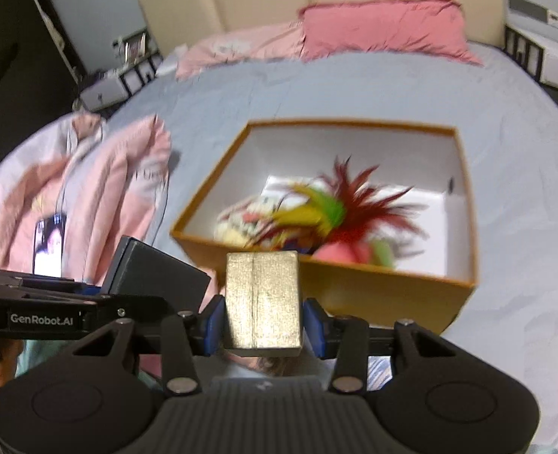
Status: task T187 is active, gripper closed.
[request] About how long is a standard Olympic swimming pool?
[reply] 50 metres
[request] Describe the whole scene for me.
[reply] A black gripper is holding a shiny gold block in front of an open box with a white inside and colourful feathery things in it. The box is on a pale grey surface, with pink fabric to the left and a pink pillow at the back. A lit phone screen can be seen at the left edge.
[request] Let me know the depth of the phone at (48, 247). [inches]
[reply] 14.3
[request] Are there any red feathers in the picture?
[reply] Yes, there are red feathers in the open box.
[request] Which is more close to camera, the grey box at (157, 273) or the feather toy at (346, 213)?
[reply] grey box
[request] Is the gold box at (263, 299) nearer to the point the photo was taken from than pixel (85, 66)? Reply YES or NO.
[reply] YES
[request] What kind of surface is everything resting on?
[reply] Things are resting on a pale grey, fabric-covered surface that looks like a bed.
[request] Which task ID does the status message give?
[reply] T187
